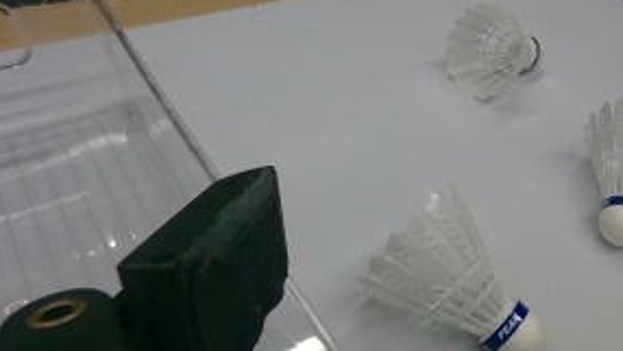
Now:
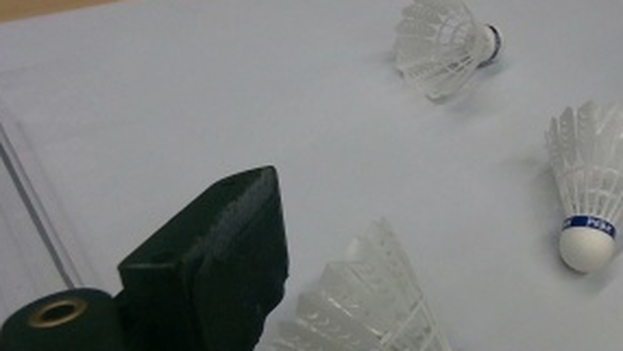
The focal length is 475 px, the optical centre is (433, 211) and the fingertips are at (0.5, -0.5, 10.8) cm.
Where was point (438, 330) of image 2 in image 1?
[499, 278]
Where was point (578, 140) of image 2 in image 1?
[615, 131]
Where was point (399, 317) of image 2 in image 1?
[469, 261]
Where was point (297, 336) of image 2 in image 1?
[385, 272]
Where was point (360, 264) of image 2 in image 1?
[437, 215]
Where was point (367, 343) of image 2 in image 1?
[442, 281]
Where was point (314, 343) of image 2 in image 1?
[399, 278]
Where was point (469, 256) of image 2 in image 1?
[518, 230]
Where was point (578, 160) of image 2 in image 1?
[615, 148]
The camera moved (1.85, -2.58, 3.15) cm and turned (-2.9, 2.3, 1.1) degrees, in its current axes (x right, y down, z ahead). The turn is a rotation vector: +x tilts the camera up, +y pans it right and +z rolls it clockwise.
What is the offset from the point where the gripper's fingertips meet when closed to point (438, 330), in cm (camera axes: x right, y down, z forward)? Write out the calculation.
Match in image 1: (499, 278)
Lens distortion: small
With the camera's turn undone = (499, 278) rotated by (2.9, -2.3, -1.1) degrees = (480, 252)
Shift in y = 252 - 330 = -78 px
Pixels from centre = 252 - 211 = 41 px
Depth = (focal length * move down - pixels from centre * move ahead) / shift = (475 * (-2.58) - 41 * 3.15) / (-78) = (-1225.5 - 129.15) / (-78) = -1354.65 / (-78) = 17.4 cm
Right of the camera = (x - centre x) * depth / focal length = (438 - 433) * 17.4 / 475 = 0.2 cm
Down from the camera = (y - centre y) * depth / focal length = (330 - 211) * 17.4 / 475 = 4.4 cm
Offset = (right, down, depth) - fingertips = (0.2, 4.4, 17.4) - (0.5, -0.5, 10.8) = (-0.3, 4.9, 6.6) cm
Between the fingers? no
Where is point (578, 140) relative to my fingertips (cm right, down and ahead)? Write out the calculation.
Match in image 1: (615, 131)
Lens distortion: small
With the camera's turn undone = (615, 131) rotated by (2.9, -2.3, -1.1) degrees = (593, 104)
Shift in y = 104 - 140 = -36 px
Pixels from centre = 104 - 211 = -107 px
Depth = (focal length * move down - pixels from centre * move ahead) / shift = (475 * (-2.58) - (-107) * 3.15) / (-36) = (-1225.5 - (-337.05)) / (-36) = -888.45 / (-36) = 24.7 cm
Right of the camera = (x - centre x) * depth / focal length = (578 - 433) * 24.7 / 475 = 7.5 cm
Down from the camera = (y - centre y) * depth / focal length = (140 - 211) * 24.7 / 475 = -3.7 cm
Offset = (right, down, depth) - fingertips = (7.5, -3.7, 24.7) - (0.5, -0.5, 10.8) = (7.0, -3.2, 13.9) cm
Between the fingers? no
